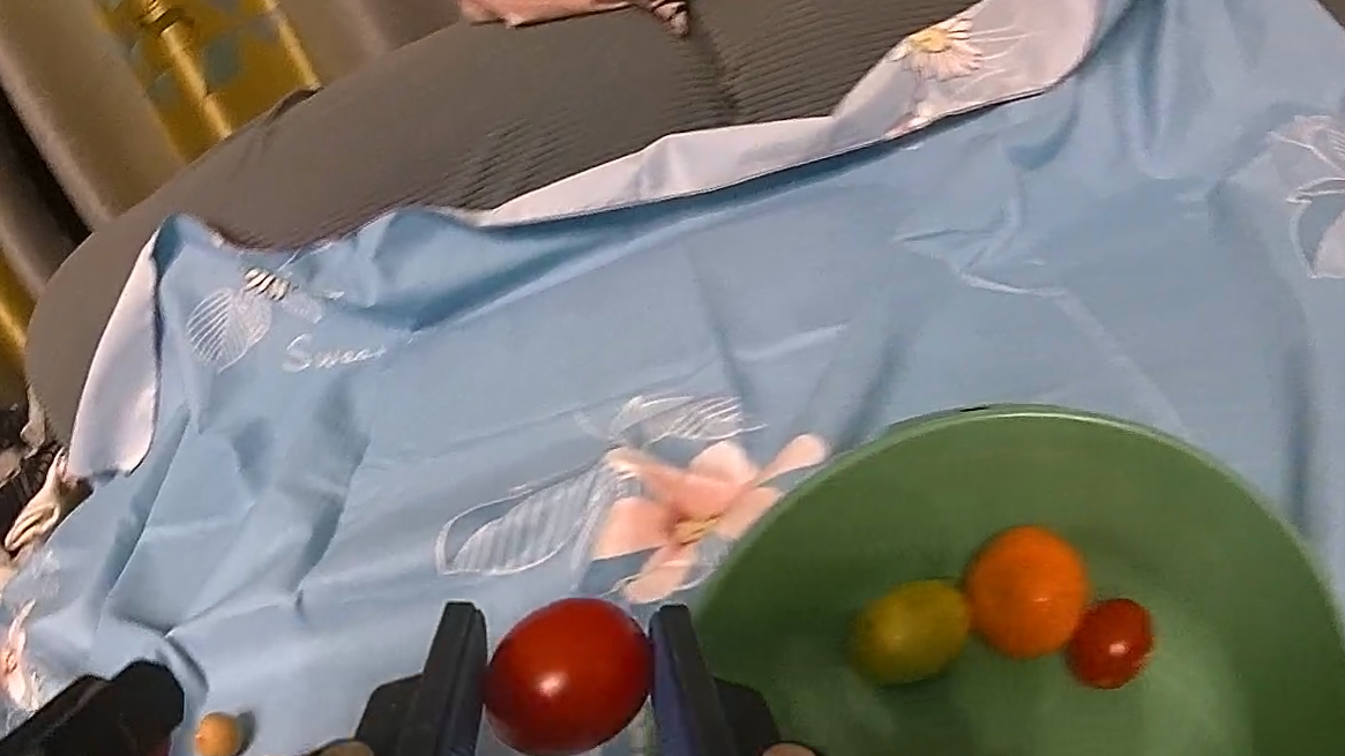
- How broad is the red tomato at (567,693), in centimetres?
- 2.9 cm.
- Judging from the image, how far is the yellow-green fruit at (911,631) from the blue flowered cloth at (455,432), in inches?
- 11.6 in.
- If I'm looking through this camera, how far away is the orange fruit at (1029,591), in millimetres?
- 192 mm.
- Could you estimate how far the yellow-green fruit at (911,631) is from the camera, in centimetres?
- 20.9 cm.
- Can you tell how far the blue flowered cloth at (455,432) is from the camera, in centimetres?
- 42.9 cm.
